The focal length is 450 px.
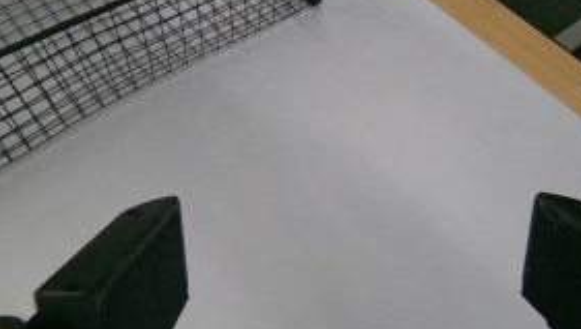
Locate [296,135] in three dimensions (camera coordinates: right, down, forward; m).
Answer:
(0.005, -0.020, 0.314)

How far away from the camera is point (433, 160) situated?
0.31 metres

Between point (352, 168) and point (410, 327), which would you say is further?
point (352, 168)

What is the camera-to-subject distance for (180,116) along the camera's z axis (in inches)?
12.52

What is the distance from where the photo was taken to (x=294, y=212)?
285mm

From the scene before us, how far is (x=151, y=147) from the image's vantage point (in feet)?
1.00

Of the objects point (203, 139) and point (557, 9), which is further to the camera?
point (557, 9)

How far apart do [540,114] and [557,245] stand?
0.955 feet

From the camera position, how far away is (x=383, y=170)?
0.993ft

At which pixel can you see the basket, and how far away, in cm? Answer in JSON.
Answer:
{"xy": [67, 54], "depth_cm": 34.5}

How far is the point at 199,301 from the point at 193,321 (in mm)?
12

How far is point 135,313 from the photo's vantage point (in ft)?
0.24

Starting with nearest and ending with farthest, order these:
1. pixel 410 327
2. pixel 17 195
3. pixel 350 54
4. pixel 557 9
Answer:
1. pixel 410 327
2. pixel 17 195
3. pixel 350 54
4. pixel 557 9

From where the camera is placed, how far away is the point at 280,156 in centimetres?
30.5

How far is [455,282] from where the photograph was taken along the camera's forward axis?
0.870 ft

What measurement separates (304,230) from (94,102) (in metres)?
0.17

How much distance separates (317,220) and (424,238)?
0.227 ft

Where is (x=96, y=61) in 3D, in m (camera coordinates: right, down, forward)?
(-0.142, -0.075, 0.342)
